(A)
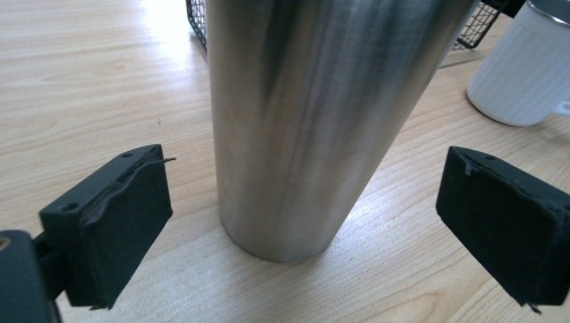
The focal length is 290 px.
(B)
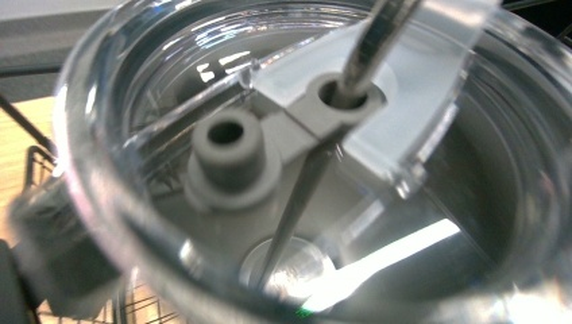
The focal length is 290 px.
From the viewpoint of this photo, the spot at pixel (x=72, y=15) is 53.4 inches away.
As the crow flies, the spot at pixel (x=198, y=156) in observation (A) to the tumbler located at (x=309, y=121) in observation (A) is 5.9 inches.
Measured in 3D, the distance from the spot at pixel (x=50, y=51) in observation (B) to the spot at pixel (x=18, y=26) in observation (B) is 9.1 inches.
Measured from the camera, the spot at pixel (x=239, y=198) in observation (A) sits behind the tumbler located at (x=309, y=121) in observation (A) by 1.9 inches.
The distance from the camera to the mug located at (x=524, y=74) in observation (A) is 10.7 inches.
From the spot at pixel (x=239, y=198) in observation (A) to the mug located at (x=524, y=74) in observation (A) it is 11.7 inches.
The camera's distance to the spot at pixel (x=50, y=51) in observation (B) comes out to 48.3 inches.
